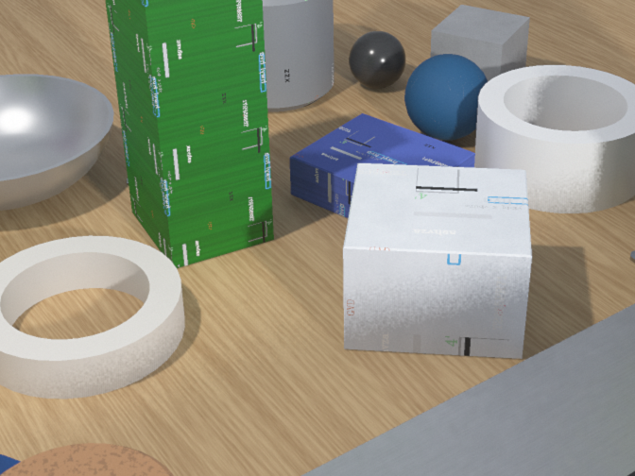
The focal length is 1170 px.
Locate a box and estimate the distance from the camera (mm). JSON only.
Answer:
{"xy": [437, 261], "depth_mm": 563}

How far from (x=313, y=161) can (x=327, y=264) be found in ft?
0.24

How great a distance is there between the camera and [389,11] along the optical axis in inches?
38.13

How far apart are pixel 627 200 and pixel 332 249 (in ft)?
0.62

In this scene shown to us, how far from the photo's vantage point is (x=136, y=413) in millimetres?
563

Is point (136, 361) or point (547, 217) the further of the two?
point (547, 217)

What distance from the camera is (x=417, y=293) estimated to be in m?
0.57

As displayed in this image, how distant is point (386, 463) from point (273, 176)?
0.911 feet

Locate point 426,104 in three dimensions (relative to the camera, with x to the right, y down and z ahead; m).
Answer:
(0.070, -0.086, 0.751)

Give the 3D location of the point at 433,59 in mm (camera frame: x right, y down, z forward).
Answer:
(75, -117, 762)

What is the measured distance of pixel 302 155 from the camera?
0.71 metres

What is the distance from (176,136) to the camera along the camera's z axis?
62.0cm

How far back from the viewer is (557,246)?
67.5 centimetres

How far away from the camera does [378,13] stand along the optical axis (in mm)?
966

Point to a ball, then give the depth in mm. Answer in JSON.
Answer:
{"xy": [377, 59], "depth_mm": 822}

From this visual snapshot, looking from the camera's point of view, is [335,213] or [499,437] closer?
[499,437]

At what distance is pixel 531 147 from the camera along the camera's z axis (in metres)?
0.69

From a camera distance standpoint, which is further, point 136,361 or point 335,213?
point 335,213

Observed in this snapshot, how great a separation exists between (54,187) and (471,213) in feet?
0.84
